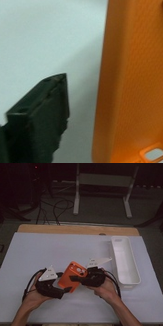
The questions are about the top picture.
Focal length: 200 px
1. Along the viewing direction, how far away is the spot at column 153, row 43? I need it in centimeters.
7.9
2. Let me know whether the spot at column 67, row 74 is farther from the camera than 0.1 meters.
Yep
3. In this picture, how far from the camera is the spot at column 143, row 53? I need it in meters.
0.079
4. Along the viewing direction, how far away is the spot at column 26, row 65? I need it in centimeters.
24.9
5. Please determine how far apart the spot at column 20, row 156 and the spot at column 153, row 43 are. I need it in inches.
2.6
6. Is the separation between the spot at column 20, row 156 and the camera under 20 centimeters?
Yep
